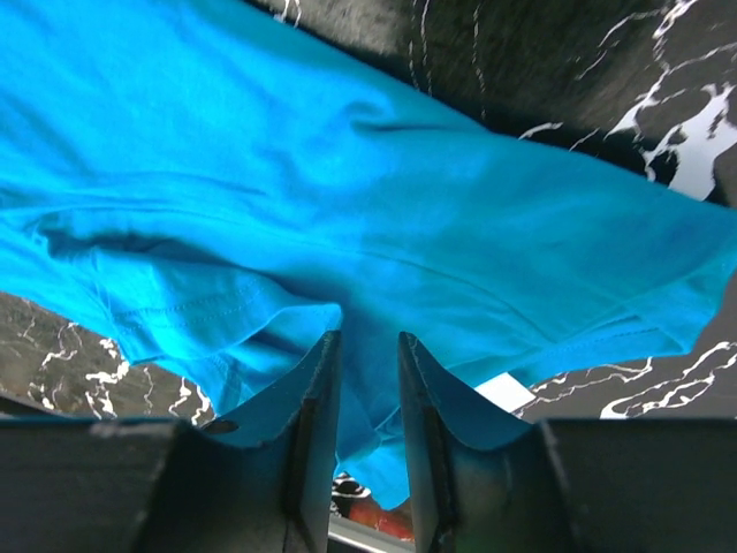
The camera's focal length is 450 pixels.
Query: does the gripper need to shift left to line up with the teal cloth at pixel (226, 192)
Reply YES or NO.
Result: YES.
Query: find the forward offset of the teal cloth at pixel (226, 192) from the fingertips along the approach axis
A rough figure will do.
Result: 5 centimetres.
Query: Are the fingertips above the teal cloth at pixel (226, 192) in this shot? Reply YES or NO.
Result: NO.
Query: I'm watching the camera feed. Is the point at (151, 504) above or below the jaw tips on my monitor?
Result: Below.
